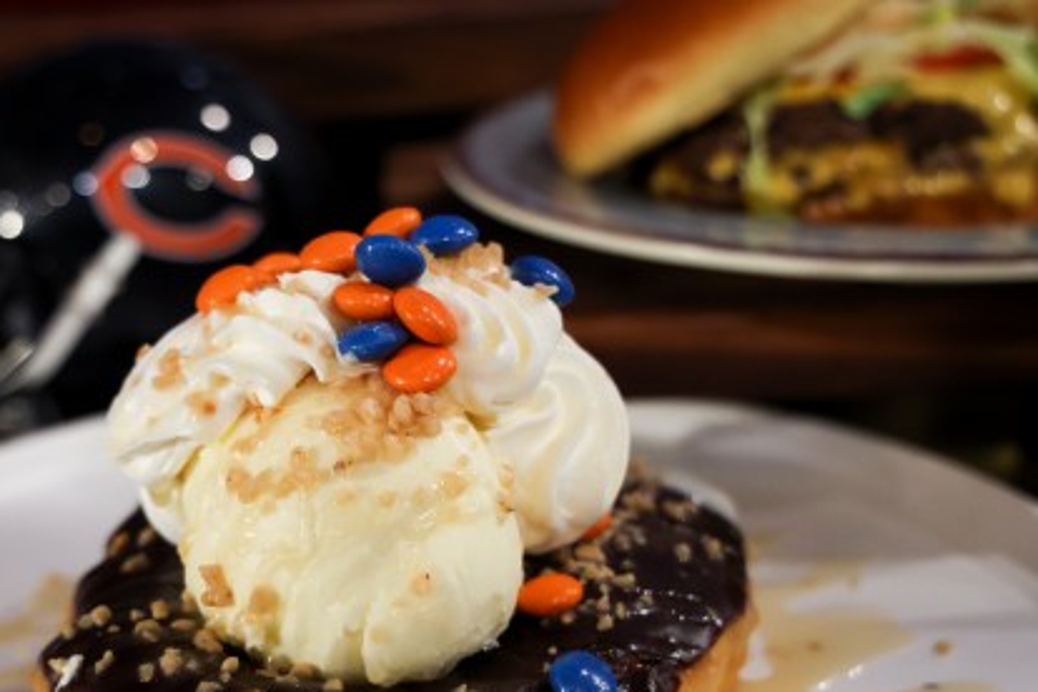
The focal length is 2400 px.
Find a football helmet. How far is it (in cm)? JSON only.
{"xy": [94, 219], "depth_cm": 55.6}
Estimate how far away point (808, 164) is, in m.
0.598
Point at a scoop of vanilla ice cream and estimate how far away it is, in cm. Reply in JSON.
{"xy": [352, 532], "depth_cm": 39.7}
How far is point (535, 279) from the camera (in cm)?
42.5
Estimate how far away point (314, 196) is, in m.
0.580
